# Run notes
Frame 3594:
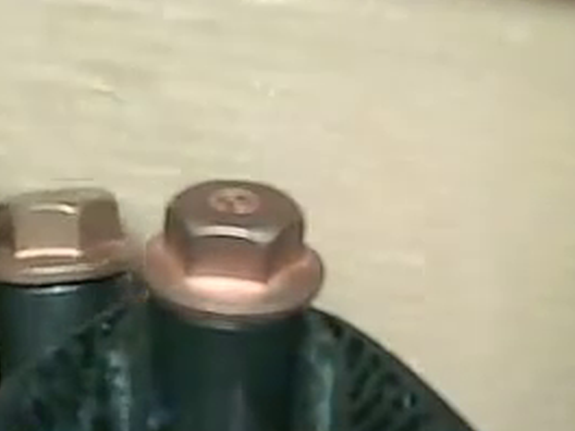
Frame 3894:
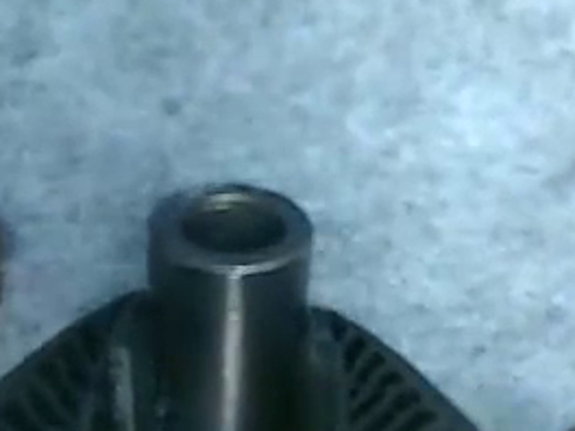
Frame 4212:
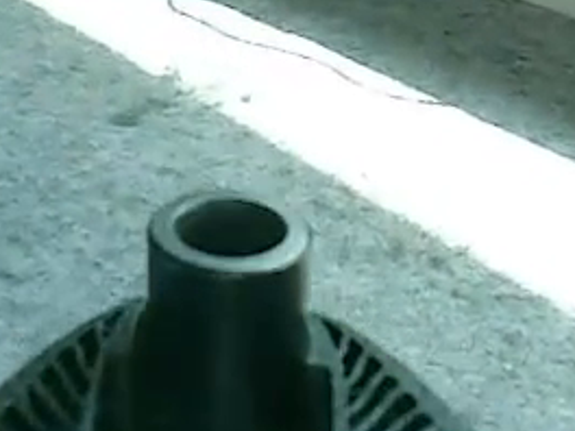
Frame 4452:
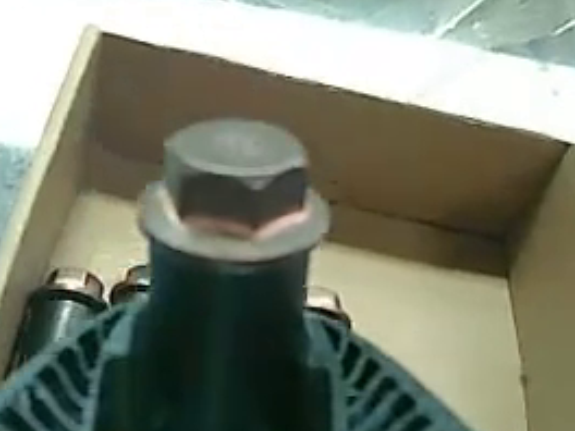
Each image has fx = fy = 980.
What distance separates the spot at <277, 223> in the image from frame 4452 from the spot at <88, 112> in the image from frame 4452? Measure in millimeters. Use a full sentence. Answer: The real-world distance between the spot at <277, 223> in the image from frame 4452 and the spot at <88, 112> in the image from frame 4452 is approximately 183 mm.
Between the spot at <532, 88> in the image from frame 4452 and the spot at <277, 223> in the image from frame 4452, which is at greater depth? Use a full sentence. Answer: When the spot at <532, 88> in the image from frame 4452 and the spot at <277, 223> in the image from frame 4452 are compared by camera distance, the farther is the spot at <532, 88> in the image from frame 4452.
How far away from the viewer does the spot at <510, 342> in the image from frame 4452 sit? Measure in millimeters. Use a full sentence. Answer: Measured from the camera, the spot at <510, 342> in the image from frame 4452 is 301 mm away.
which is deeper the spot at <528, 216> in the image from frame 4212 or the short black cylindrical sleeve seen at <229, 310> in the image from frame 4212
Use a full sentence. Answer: Given the spot at <528, 216> in the image from frame 4212 and the short black cylindrical sleeve seen at <229, 310> in the image from frame 4212, the farther one from the lens is the spot at <528, 216> in the image from frame 4212.
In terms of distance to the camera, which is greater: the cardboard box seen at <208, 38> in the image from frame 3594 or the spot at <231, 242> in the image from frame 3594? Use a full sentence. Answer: Of the cardboard box seen at <208, 38> in the image from frame 3594 and the spot at <231, 242> in the image from frame 3594, the one sitting further away is the cardboard box seen at <208, 38> in the image from frame 3594.
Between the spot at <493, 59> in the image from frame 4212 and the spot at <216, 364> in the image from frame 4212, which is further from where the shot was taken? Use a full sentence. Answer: Of the two, the spot at <216, 364> in the image from frame 4212 and the spot at <493, 59> in the image from frame 4212, the farther is the spot at <493, 59> in the image from frame 4212.
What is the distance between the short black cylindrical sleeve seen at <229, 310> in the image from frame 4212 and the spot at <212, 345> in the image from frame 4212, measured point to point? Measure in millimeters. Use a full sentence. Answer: The distance of the short black cylindrical sleeve seen at <229, 310> in the image from frame 4212 from the spot at <212, 345> in the image from frame 4212 is about 5 mm.
